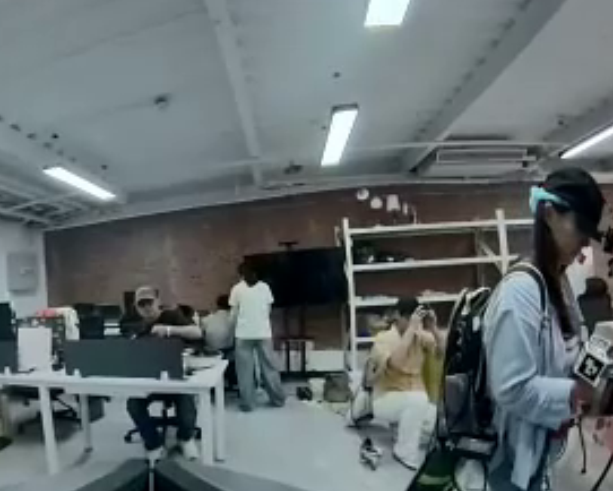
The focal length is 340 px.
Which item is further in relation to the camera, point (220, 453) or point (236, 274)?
point (236, 274)

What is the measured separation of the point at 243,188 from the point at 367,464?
3.734 metres

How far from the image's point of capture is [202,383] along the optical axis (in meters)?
1.783

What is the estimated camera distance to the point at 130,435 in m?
2.358

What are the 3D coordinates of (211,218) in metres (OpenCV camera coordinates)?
(-1.312, -0.408, 4.812)

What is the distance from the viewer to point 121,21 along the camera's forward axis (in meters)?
1.675

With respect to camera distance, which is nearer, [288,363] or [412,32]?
[412,32]

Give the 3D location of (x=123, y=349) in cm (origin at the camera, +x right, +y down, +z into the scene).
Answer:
(-103.0, 60.5, 172.7)

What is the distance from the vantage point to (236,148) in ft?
12.828

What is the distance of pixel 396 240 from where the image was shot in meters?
4.780

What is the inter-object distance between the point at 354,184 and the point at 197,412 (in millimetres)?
3670

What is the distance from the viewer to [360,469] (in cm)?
223.9

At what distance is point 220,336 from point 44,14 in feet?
10.664

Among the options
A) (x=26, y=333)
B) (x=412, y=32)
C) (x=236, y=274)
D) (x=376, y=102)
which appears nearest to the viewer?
(x=26, y=333)

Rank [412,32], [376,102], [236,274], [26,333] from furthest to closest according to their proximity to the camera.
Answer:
[236,274]
[376,102]
[412,32]
[26,333]

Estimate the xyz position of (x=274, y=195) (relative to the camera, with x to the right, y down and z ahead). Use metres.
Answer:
(-0.420, -0.694, 4.912)

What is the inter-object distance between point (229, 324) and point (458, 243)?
323.1 centimetres

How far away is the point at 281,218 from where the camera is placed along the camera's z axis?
16.134ft

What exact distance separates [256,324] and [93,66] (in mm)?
2695

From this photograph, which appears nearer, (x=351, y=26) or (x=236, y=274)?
(x=351, y=26)

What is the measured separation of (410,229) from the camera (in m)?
4.546

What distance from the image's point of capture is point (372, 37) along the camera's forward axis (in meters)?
2.435

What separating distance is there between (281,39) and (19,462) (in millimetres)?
3680
